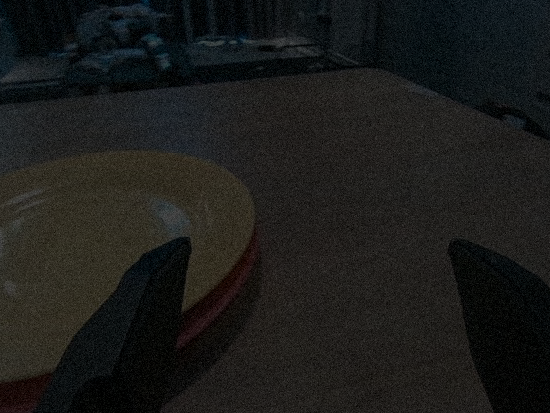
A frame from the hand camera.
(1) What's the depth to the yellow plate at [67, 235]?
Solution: approximately 0.262 meters
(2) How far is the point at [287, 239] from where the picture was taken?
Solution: approximately 0.269 meters
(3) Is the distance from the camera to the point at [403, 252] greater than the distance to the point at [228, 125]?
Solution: no
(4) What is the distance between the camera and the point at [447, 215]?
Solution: approximately 0.293 meters
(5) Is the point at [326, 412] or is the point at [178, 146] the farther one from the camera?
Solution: the point at [178, 146]
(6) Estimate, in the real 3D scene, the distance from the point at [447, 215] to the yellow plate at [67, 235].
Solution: approximately 0.252 meters
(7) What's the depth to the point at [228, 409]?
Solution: approximately 0.168 meters
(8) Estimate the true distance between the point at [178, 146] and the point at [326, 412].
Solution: approximately 0.307 meters
